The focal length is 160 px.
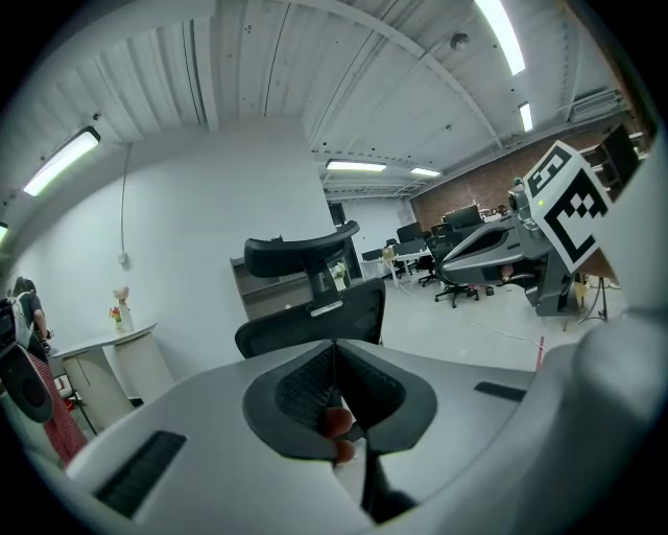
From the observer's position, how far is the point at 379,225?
4813 millimetres

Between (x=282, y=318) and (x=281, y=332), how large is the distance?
47mm

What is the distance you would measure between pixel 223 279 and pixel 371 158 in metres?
3.292

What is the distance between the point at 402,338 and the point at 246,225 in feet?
6.435

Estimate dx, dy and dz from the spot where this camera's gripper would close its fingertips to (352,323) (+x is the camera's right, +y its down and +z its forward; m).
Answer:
(0.051, 0.142, 0.403)

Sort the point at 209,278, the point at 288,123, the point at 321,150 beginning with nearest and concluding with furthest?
the point at 209,278, the point at 288,123, the point at 321,150

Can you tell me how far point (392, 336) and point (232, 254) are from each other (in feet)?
6.148

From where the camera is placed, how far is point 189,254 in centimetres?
96.5

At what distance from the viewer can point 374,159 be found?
2.841 metres

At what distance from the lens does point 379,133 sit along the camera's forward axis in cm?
214.9

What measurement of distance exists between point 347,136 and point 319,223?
1.812m

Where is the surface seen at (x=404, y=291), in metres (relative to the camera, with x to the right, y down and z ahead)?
(1.479, 0.540, 3.169)

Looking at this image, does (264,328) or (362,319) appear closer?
(264,328)

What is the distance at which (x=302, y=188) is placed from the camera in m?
1.402

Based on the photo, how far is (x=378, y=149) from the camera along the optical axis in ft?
8.642

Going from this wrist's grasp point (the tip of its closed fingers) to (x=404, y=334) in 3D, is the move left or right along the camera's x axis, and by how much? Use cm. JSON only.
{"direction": "right", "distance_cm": 81.5}

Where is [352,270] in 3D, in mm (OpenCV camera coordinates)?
(535, 136, 4808)

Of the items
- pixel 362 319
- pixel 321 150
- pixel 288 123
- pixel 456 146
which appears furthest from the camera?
pixel 456 146

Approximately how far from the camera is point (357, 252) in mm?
4575

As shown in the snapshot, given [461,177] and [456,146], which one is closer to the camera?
[456,146]

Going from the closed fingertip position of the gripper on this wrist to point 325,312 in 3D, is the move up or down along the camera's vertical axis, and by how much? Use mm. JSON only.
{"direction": "down", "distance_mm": 71}

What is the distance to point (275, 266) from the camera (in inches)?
15.55

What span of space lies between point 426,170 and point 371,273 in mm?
3213

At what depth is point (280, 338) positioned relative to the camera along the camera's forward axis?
0.397m

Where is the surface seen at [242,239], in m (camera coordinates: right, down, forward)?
(-0.740, -0.208, 1.154)

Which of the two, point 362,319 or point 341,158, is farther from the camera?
point 341,158

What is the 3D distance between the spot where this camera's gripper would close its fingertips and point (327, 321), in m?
0.362
